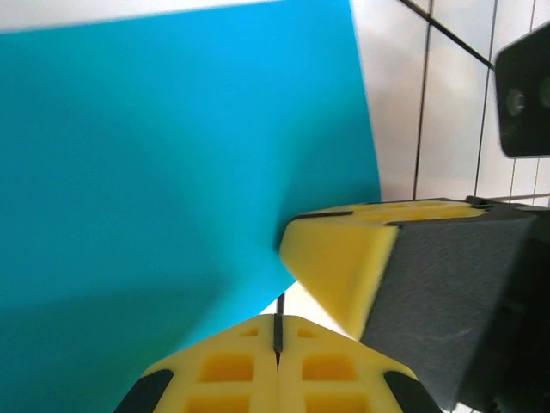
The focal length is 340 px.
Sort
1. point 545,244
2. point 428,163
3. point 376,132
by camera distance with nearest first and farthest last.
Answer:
point 545,244 → point 376,132 → point 428,163

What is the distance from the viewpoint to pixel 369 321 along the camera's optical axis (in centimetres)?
9.6

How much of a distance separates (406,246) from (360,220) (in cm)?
1.6

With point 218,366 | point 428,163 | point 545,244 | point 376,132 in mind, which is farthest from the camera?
point 428,163

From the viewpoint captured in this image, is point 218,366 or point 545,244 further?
point 545,244

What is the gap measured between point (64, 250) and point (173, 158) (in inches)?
1.35

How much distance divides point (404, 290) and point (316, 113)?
2.79 inches

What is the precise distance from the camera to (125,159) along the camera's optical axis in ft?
0.28

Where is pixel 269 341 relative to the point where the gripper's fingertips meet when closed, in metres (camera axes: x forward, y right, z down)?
(-0.018, -0.002, -0.005)

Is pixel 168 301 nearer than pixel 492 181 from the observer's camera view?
Yes

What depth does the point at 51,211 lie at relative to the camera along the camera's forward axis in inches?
2.93

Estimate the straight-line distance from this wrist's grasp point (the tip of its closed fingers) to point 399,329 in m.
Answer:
0.03

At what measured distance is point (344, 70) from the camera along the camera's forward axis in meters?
0.14

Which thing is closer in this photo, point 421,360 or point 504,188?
point 421,360

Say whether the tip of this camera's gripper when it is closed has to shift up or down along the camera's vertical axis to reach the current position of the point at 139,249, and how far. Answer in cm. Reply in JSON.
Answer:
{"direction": "up", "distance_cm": 2.3}

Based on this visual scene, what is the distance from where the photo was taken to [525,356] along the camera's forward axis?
0.10 meters

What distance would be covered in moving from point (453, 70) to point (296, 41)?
13.8cm

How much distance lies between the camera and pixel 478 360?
9.9cm

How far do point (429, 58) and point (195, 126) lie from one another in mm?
150

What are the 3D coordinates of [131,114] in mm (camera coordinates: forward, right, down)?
(84, -35, -23)

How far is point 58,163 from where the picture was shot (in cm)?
7.4

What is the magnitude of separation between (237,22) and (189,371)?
9.4 cm

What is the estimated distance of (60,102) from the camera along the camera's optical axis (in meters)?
0.07

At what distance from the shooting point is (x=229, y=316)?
11.1 centimetres

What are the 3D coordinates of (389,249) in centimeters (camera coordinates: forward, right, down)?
(9.2, 3.2, 1.1)

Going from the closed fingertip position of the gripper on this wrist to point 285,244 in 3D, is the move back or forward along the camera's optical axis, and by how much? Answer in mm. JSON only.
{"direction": "forward", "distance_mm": 24}

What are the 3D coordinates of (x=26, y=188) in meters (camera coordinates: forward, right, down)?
(0.071, -0.052, -0.004)
